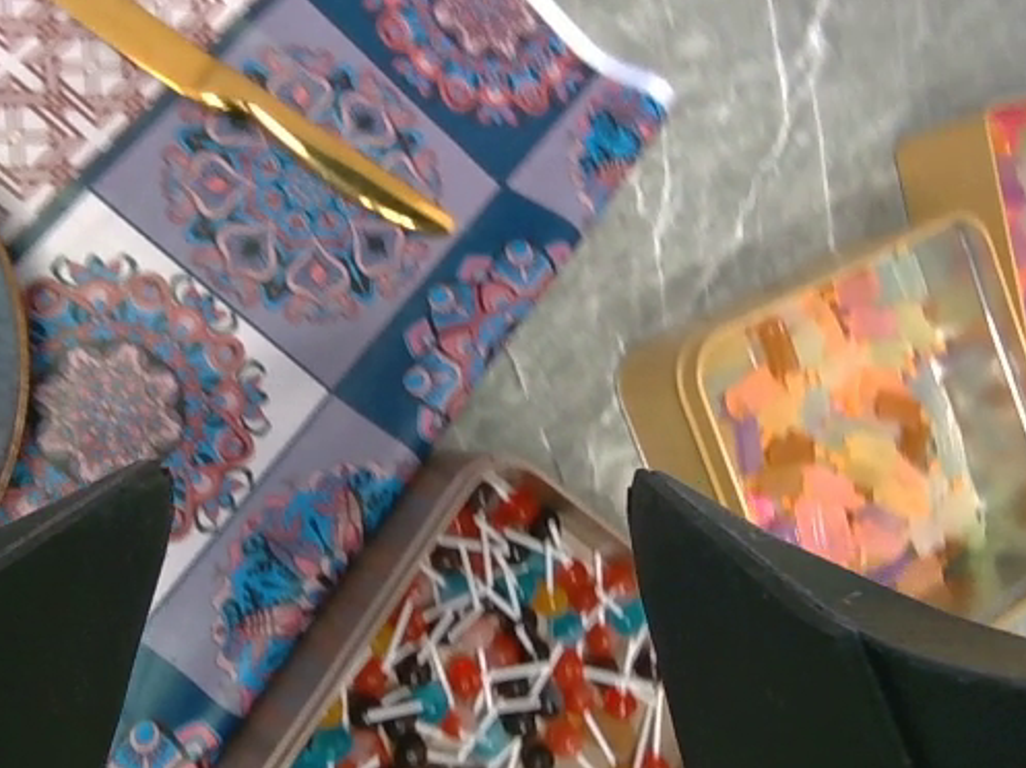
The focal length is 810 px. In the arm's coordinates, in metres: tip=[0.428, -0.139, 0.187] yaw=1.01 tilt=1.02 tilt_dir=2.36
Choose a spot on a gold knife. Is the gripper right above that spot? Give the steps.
Gold knife: pixel (228, 96)
Spot straight below the gripper: (268, 474)
Error right in the picture ~ -0.021 m
Error up in the picture ~ 0.143 m
Picture right, in the arm's axes = (cos(yaw), sin(yaw)) = (cos(1.01), sin(1.01)) = (0.532, 0.847)
Picture up, in the arm's axes = (-sin(yaw), cos(yaw)) = (-0.847, 0.532)
Move = error right * picture right + error up * picture up = -0.021 * (0.532, 0.847) + 0.143 * (-0.847, 0.532) = (-0.132, 0.058) m
New position = tip + move = (0.428, -0.139) + (-0.132, 0.058) = (0.296, -0.081) m
Distance to move = sqrt((-0.132)**2 + 0.058**2) = 0.144 m
Lined up (within 0.02 m)? 0.144 >= 0.02, so no
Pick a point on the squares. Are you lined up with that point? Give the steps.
Squares: pixel (857, 426)
Spot straight below the gripper: (268, 474)
Error right in the picture ~ 0.284 m
Error up in the picture ~ 0.025 m
Picture right, in the arm's axes = (cos(yaw), sin(yaw)) = (cos(1.01), sin(1.01)) = (0.532, 0.847)
Picture up, in the arm's axes = (-sin(yaw), cos(yaw)) = (-0.847, 0.532)
Move = error right * picture right + error up * picture up = 0.284 * (0.532, 0.847) + 0.025 * (-0.847, 0.532) = (0.130, 0.254) m
New position = tip + move = (0.428, -0.139) + (0.130, 0.254) = (0.558, 0.115) m
Distance to move = sqrt(0.130**2 + 0.254**2) = 0.285 m
Lined up (within 0.02 m)? 0.285 >= 0.02, so no
